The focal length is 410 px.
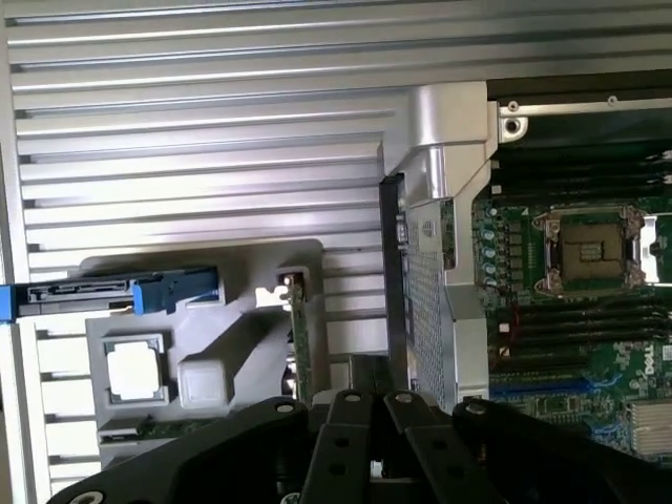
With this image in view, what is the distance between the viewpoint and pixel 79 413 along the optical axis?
0.381 meters

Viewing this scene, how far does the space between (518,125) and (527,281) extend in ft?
0.630

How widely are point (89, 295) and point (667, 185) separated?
0.437 m

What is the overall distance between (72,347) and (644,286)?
1.696 ft

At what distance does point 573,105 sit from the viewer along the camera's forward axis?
20.4 cm

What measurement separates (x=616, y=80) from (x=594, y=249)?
0.193 m

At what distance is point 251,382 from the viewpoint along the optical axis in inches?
14.64

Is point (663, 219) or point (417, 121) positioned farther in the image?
point (663, 219)

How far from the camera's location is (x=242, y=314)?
367 mm

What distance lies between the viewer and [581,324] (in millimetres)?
359

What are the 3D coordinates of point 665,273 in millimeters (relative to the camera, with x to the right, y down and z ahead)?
(290, 15, 359)

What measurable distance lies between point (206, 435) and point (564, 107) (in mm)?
215

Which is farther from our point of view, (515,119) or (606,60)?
(606,60)

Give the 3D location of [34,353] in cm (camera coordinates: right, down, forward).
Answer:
(-27.8, 8.9, 37.7)

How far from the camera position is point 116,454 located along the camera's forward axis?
370 millimetres

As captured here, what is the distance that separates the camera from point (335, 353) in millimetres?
378

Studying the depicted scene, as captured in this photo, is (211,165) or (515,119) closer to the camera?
(515,119)

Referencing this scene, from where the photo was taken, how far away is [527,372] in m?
0.362

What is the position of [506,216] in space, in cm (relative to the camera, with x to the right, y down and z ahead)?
(14.8, -3.4, 35.6)

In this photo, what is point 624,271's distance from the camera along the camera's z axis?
1.165ft

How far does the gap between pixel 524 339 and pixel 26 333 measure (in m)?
0.450
